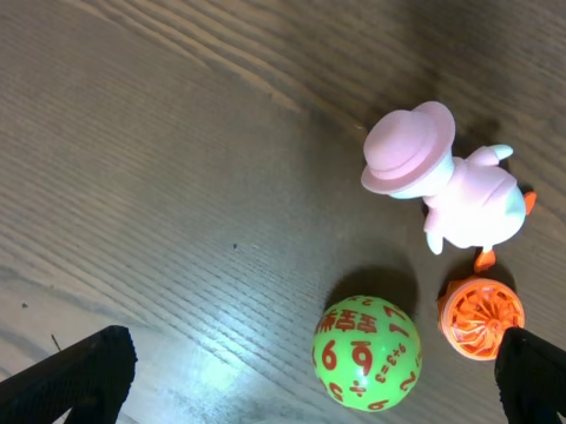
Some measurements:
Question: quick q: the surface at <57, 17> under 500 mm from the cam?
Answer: yep

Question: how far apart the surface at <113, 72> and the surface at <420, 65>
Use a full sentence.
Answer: distance from the surface at <113, 72> to the surface at <420, 65> is roughly 217 mm

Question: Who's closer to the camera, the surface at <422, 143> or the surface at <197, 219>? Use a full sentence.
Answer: When the surface at <422, 143> and the surface at <197, 219> are compared by distance to the camera, the closer is the surface at <422, 143>.

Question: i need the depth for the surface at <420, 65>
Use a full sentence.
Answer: The distance from the camera to the surface at <420, 65> is 261 mm.

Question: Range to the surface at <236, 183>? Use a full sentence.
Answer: The camera is separated from the surface at <236, 183> by 272 mm.

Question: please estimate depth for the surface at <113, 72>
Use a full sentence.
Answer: Along the camera's viewing axis, the surface at <113, 72> is 279 mm out.

